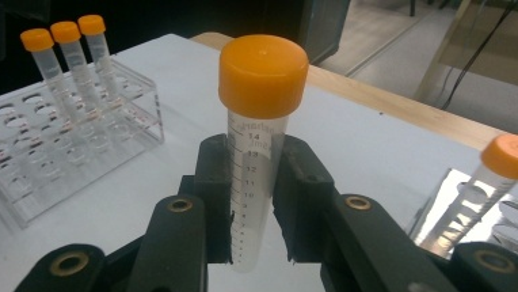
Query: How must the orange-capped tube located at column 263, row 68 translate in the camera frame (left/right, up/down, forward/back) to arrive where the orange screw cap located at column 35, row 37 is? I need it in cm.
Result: Left 16.1 centimeters, up 8.2 centimeters, forward 17.7 centimeters
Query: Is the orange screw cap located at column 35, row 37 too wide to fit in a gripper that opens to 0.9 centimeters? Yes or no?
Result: Yes
